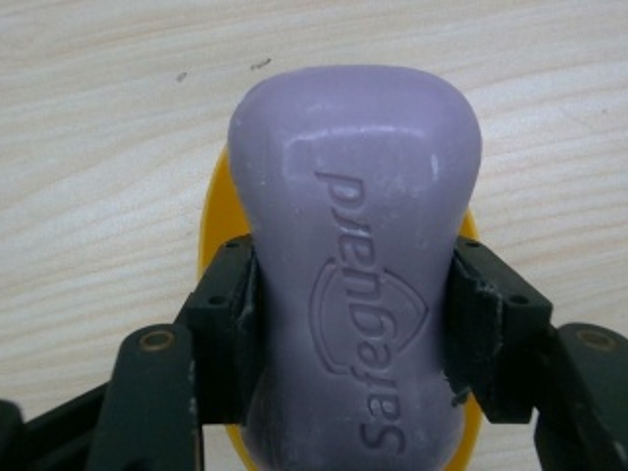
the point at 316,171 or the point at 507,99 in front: the point at 316,171
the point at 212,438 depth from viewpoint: 168 mm
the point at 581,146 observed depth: 173 mm
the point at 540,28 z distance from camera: 177 mm
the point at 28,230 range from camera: 174 mm
